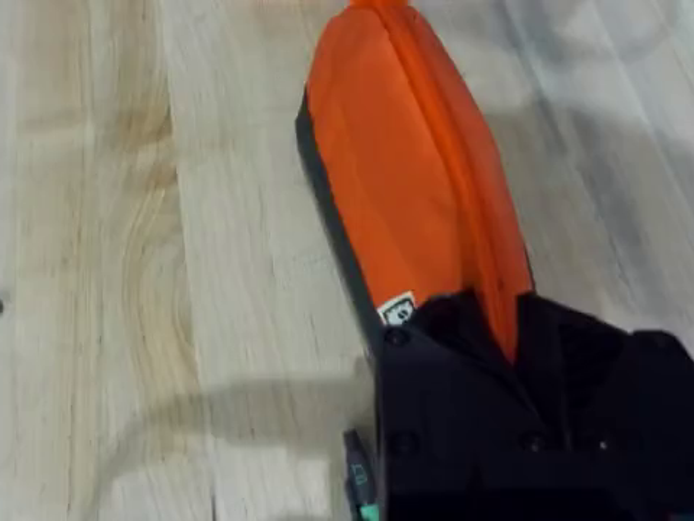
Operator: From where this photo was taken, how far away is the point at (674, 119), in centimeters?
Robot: 31.1 centimeters.
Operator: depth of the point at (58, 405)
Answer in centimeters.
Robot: 26.6 centimeters.
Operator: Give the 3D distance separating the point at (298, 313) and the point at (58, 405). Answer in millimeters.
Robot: 126 millimeters.
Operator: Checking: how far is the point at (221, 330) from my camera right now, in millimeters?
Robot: 276 millimeters.
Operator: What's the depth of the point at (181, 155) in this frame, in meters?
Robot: 0.315 meters.
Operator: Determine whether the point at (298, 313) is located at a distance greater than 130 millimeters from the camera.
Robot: Yes.
